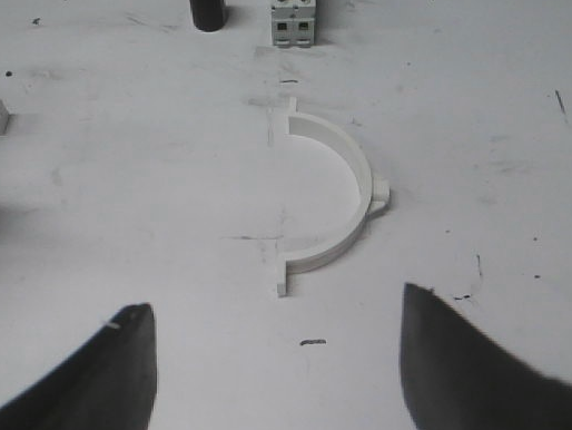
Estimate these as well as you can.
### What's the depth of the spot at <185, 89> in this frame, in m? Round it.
0.44 m

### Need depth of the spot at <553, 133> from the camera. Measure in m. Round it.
0.41 m

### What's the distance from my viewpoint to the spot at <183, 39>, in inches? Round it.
18 in

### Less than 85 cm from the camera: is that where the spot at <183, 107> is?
yes

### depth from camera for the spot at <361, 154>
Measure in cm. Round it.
38 cm

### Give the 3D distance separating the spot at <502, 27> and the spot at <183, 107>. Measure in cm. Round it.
28 cm

